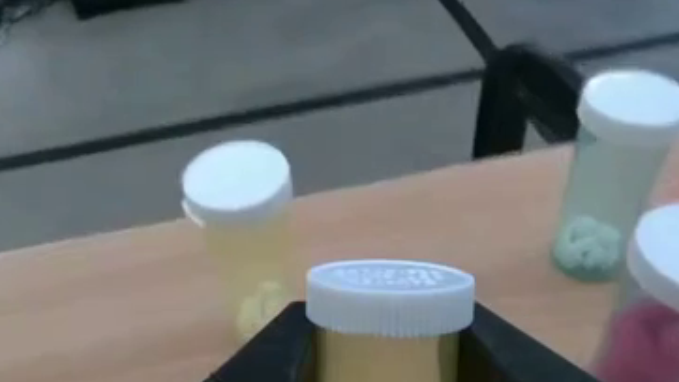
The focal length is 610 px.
Q1. Does the white cap at <391, 300> sit beyond the 0.2 feet mark from the camera?
A1. yes

Q2. Estimate the distance from the camera to pixel <314, 126>.
A2. around 5.8 feet

Q3. Roughly how far is the white cap at <391, 300> from pixel <304, 161> in the actual scene?
A3. around 5.1 feet

Q4. Estimate the true distance between pixel <269, 0> and pixel <437, 337>.
A4. around 7.9 feet

Q5. Depth-wise, which is further back, pixel <394, 223> or pixel <304, 161>?
A5. pixel <304, 161>

